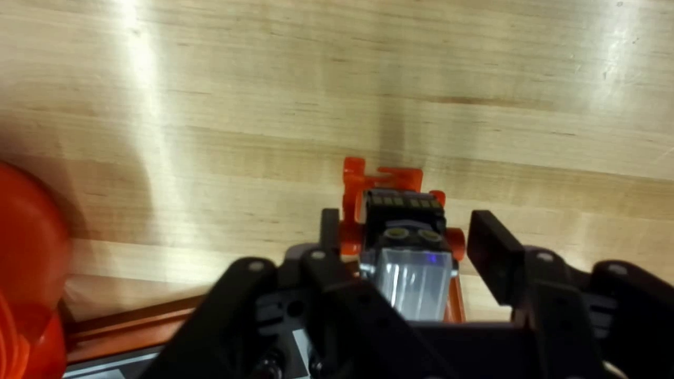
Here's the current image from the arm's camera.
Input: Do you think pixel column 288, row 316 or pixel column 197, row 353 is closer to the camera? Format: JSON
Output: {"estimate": "pixel column 197, row 353"}
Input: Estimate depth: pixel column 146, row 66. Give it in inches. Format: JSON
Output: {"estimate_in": 7.9}
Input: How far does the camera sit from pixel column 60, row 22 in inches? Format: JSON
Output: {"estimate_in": 7.5}
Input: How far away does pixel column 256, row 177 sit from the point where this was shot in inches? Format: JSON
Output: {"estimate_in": 8.8}
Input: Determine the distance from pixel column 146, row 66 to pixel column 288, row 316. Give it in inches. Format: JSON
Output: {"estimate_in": 6.2}
